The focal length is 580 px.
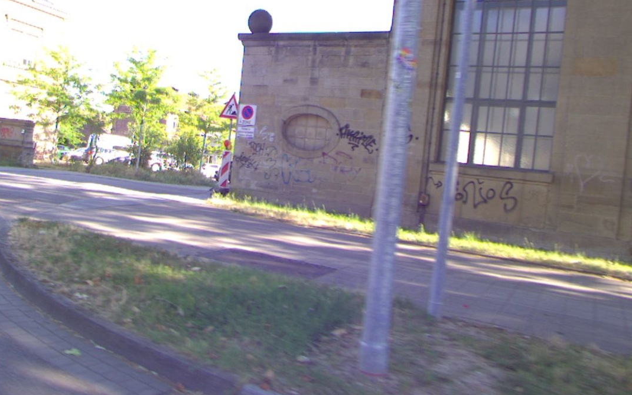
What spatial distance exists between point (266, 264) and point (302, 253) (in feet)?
3.99

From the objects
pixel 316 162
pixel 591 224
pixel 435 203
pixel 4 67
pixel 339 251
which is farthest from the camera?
pixel 4 67

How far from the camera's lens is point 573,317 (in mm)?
6807

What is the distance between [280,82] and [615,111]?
798 centimetres

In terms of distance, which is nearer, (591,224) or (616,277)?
(616,277)

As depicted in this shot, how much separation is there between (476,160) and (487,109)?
117 centimetres

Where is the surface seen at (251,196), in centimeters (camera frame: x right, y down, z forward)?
(-180, -2, 1615)

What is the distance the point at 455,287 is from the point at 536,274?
229 cm

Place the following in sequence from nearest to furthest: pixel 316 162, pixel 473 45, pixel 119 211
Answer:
pixel 473 45 → pixel 119 211 → pixel 316 162

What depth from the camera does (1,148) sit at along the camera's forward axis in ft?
67.3

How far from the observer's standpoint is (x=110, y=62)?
26.4 m

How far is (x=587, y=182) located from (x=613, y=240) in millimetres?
1229

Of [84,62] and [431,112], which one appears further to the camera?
[84,62]

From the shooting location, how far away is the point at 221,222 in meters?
11.1

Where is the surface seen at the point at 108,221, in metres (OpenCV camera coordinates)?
(-3.57, 0.41, 9.80)

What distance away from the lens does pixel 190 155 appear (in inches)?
1213

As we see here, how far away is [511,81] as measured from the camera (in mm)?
13738

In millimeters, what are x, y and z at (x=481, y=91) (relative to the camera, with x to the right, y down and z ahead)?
(3871, -2421, 14027)

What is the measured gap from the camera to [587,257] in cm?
1213

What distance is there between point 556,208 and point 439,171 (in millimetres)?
2563

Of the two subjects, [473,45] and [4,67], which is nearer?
[473,45]

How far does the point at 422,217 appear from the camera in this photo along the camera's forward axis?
14.0 meters

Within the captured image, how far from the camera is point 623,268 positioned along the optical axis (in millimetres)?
10589
